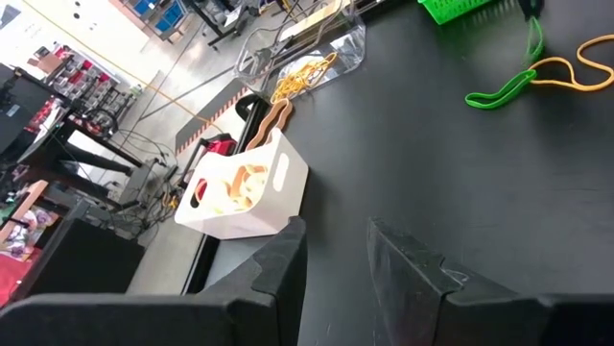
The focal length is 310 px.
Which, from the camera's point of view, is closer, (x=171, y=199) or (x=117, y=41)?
(x=171, y=199)

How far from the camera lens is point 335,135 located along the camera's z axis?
49.8 centimetres

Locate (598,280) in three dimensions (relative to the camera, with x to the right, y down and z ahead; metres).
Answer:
(0.208, 0.075, 0.222)

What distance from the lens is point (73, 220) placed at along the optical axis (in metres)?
2.206

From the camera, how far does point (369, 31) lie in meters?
0.609

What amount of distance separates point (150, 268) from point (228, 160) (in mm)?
2264

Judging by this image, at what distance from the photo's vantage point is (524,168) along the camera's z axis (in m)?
0.294

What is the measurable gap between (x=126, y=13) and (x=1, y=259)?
14.421ft

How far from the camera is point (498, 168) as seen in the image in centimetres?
30.9

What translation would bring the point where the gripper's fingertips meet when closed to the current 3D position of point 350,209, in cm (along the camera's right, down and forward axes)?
(4.2, 2.3, 28.7)

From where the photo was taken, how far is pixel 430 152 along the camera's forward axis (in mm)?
370

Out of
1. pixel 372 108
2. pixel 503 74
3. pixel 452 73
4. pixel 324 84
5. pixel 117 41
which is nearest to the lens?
pixel 503 74

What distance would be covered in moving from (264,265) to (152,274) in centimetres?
263.9

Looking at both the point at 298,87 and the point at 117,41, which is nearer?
the point at 298,87

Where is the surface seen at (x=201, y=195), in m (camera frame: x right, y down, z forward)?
(-0.186, 0.034, 0.536)

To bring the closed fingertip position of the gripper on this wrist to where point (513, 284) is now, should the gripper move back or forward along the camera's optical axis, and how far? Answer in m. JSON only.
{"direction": "forward", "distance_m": 0.141}

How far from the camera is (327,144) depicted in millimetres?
494

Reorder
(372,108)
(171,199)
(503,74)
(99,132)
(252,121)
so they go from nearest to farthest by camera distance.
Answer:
(503,74) → (372,108) → (252,121) → (171,199) → (99,132)

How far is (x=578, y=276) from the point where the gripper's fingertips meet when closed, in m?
0.233

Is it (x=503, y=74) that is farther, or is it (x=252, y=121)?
(x=252, y=121)

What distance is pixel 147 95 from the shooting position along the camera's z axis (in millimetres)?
5415

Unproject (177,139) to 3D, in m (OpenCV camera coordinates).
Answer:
(-1.523, -0.414, 3.555)

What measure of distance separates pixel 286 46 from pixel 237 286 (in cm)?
79.8

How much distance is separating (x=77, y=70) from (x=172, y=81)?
4.659 ft

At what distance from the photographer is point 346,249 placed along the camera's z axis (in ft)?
1.204

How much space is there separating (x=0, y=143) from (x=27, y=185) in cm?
34.8

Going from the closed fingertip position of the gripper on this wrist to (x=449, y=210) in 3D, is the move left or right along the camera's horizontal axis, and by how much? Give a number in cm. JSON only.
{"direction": "right", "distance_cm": 13.3}
